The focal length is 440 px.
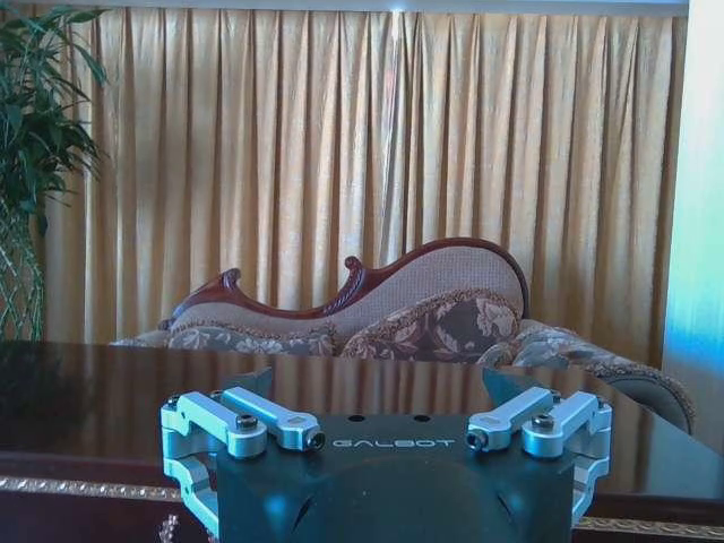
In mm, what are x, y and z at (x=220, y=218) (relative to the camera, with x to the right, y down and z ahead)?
(-811, -327, 2620)

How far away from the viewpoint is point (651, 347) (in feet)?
8.265

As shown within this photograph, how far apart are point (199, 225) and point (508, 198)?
1819 millimetres

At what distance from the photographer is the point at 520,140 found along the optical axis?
253.5 centimetres

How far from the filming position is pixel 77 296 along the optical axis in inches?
104.30

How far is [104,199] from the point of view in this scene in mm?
2620

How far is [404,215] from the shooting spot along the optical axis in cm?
256.5

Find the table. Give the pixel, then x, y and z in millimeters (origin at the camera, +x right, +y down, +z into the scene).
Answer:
(102, 397), at (-361, 175, 622)

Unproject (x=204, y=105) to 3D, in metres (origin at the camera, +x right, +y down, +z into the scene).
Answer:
(-0.890, -0.982, 2.568)

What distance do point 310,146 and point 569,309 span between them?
1.776 m

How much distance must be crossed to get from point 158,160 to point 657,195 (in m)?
2.874

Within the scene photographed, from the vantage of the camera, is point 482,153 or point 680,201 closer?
point 680,201

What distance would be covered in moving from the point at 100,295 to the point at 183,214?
0.710 metres

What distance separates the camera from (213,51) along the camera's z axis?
2545 mm

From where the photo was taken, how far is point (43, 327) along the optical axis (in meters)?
2.647

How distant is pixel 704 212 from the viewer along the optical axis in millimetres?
1914

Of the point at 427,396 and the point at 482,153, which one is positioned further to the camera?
the point at 482,153
